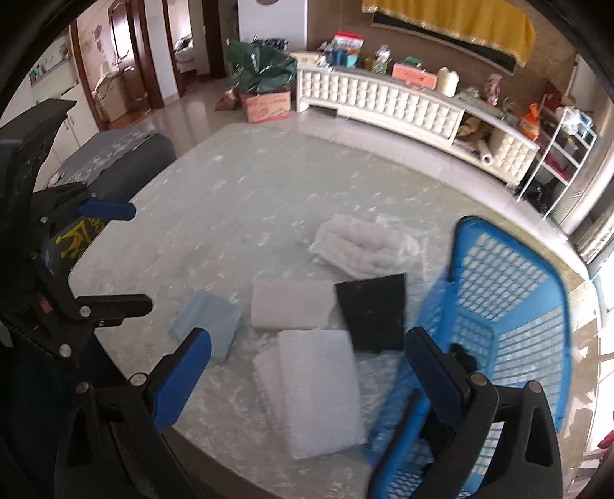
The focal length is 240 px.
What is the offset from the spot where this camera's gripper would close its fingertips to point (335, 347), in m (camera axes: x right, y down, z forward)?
(0.025, 0.044, 0.083)

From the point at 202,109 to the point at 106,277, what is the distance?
2.08 meters

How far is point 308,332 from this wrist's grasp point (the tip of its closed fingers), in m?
0.10

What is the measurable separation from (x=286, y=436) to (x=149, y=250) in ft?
0.92

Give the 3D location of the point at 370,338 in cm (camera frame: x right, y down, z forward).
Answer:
(6.0, 7.4, 21.4)

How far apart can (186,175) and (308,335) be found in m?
0.34

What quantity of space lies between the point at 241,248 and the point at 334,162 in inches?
8.90

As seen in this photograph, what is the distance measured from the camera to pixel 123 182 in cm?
55.9

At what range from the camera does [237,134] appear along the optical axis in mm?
438

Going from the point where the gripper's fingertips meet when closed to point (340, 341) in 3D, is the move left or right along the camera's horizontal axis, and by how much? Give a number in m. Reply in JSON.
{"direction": "right", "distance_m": 0.030}

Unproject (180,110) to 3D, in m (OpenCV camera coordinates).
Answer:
(-1.251, -1.493, 1.702)

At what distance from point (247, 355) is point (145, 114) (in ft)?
9.89

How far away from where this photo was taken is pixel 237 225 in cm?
29.4

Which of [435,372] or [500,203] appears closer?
[435,372]

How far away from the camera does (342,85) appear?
1142mm

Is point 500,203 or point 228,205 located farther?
point 500,203

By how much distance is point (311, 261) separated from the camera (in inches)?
10.43

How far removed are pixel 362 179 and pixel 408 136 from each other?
4.081 feet

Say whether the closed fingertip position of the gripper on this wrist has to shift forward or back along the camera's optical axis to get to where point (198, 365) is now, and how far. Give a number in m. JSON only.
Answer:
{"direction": "back", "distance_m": 0.037}

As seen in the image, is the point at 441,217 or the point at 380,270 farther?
the point at 441,217

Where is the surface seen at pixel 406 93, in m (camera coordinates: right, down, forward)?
(0.574, -0.988, 1.017)

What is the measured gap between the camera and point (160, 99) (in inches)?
71.19

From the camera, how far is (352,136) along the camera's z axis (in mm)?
1237

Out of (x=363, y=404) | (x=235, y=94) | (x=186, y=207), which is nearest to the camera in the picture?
(x=363, y=404)

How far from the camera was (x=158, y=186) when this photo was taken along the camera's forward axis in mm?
344

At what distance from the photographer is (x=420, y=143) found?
1.26 meters

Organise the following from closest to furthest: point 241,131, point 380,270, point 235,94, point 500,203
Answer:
1. point 380,270
2. point 241,131
3. point 500,203
4. point 235,94
